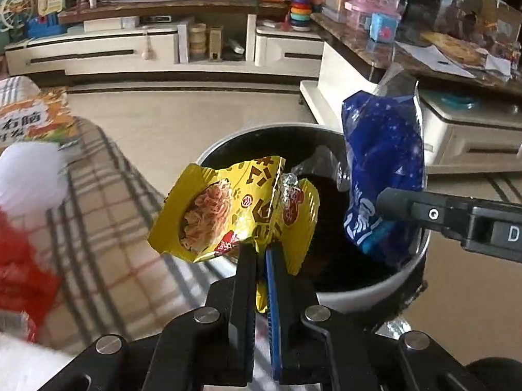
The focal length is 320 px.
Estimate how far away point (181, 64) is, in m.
1.511
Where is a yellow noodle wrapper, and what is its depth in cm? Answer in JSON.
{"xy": [244, 203], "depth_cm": 12.1}
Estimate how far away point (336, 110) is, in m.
1.245
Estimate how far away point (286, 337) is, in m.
0.068
